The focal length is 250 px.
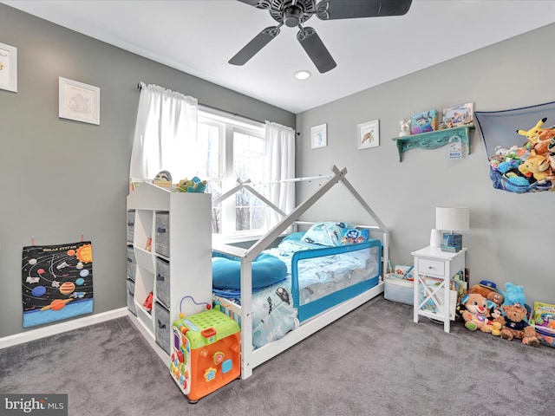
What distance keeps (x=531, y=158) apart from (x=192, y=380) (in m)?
2.11

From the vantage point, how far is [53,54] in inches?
81.9

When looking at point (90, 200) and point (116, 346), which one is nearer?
point (116, 346)

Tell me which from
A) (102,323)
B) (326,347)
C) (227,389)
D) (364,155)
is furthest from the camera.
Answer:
(364,155)

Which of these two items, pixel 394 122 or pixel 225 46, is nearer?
pixel 225 46

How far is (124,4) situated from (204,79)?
1131 millimetres

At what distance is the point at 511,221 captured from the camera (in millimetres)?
2295

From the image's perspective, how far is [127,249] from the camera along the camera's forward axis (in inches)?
96.0

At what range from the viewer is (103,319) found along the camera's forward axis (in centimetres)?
229

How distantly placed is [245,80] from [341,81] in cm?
115

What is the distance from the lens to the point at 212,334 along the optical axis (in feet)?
4.45

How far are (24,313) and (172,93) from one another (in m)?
2.29

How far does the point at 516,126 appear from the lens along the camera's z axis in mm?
1803

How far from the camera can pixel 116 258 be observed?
2398 mm

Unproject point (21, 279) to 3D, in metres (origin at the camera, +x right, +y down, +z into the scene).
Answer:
(-1.98, 0.55, 1.96)

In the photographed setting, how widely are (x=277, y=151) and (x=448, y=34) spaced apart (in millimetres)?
2242

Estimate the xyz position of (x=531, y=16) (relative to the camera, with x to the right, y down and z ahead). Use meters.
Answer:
(2.02, -1.52, 2.02)

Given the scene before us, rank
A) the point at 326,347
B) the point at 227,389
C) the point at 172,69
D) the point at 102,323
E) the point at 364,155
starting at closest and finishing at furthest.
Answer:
1. the point at 227,389
2. the point at 326,347
3. the point at 102,323
4. the point at 172,69
5. the point at 364,155

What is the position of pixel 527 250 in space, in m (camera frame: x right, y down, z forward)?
(2.19, 0.38, 2.22)

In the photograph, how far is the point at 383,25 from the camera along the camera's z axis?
6.87 ft

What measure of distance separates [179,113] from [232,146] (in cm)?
82

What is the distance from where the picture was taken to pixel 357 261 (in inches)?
101

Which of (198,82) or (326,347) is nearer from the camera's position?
(326,347)
